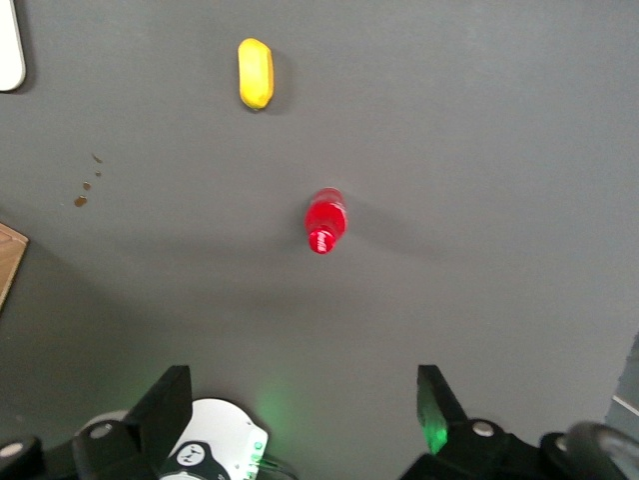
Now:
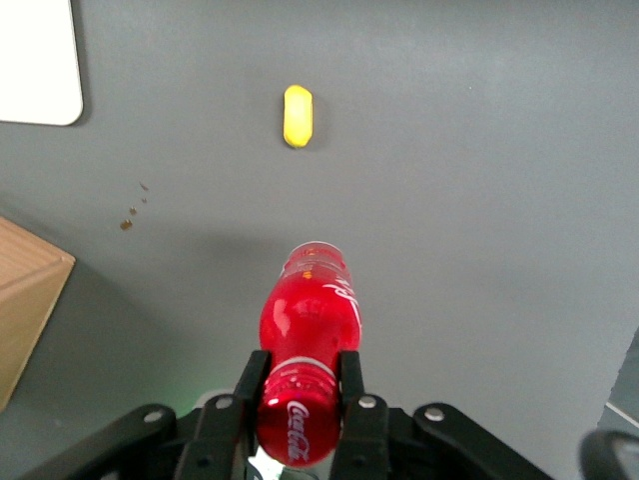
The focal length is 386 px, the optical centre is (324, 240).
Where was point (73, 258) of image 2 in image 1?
[25, 238]
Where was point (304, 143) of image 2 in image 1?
[263, 104]
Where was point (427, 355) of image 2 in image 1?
[411, 341]
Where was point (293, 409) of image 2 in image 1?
moved
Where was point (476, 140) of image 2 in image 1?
[456, 97]
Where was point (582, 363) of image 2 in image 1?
[585, 348]
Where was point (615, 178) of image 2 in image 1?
[615, 137]
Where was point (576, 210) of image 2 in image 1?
[572, 174]
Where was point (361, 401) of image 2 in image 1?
on the gripper
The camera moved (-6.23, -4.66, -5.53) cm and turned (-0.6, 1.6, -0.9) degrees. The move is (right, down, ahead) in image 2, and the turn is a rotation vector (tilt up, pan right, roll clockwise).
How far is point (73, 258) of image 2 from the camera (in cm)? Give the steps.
Match in image 1: (25, 238)
Lens distortion: small
With the camera's turn undone = (25, 238) rotated by (0.6, -1.6, 0.9) degrees = (7, 229)
Disparity in x = 7 − 73 = -66 px
Pixels from centre = 7 − 324 = -317 px
Depth = (focal length × move right − pixels from centre × move ahead) / disparity = (386 × (-6.23) − (-317) × (-5.53)) / (-66) = (-2404.78 − 1753.01) / (-66) = -4157.79 / (-66) = 63.0 cm
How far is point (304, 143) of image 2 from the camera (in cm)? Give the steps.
Match in image 1: (263, 104)
Lens distortion: small
With the camera's turn undone = (263, 104) rotated by (0.6, -1.6, 0.9) degrees = (254, 98)
Disparity in x = 254 − 304 = -50 px
Pixels from centre = 254 − 324 = -70 px
Depth = (focal length × move right − pixels from centre × move ahead) / disparity = (386 × (-6.23) − (-70) × (-5.53)) / (-50) = (-2404.78 − 387.1) / (-50) = -2791.88 / (-50) = 55.8 cm
